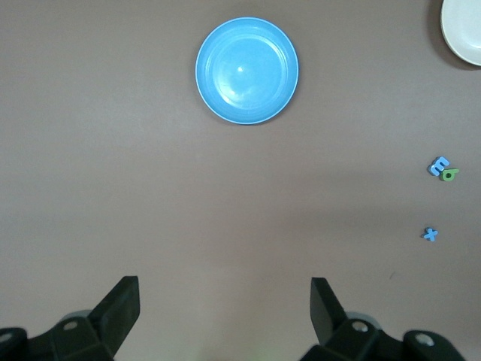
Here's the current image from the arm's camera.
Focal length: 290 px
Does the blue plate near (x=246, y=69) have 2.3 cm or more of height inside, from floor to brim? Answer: No.
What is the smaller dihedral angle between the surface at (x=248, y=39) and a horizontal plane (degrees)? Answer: 11
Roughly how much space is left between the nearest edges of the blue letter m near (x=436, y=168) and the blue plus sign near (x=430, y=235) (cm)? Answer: 11.3
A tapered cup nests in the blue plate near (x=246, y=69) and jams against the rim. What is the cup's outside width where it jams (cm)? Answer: 18.6
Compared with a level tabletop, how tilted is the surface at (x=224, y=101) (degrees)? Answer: 11
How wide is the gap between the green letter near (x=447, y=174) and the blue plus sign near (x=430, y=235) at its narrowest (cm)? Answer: 10.2
